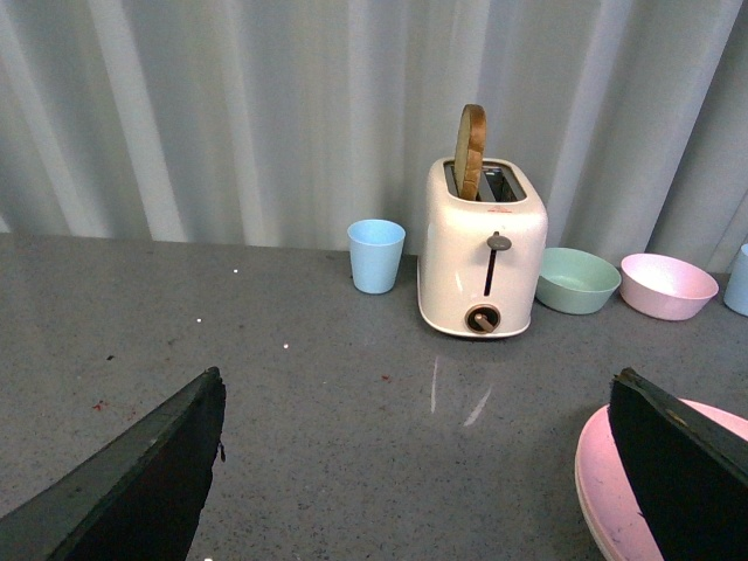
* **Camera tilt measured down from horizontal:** 31 deg
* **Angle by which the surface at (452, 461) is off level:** 0 deg
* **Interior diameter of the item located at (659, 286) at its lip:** 10.4 cm
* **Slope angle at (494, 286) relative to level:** 89 deg
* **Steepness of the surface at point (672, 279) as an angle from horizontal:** 50 deg
